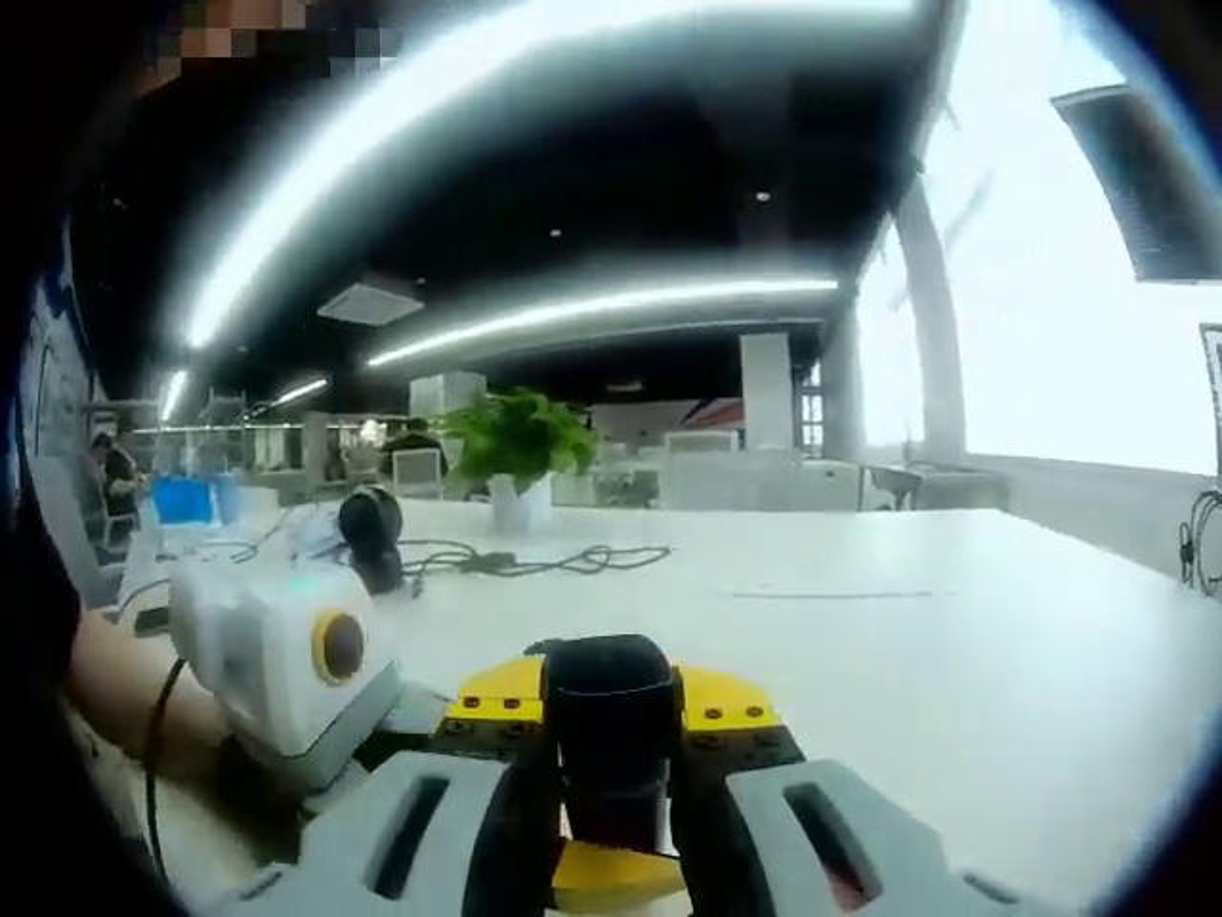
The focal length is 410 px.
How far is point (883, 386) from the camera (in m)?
2.96
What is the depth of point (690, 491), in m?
1.52
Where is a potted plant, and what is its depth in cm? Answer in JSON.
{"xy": [524, 438], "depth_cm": 80.8}
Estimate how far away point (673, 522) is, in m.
0.99
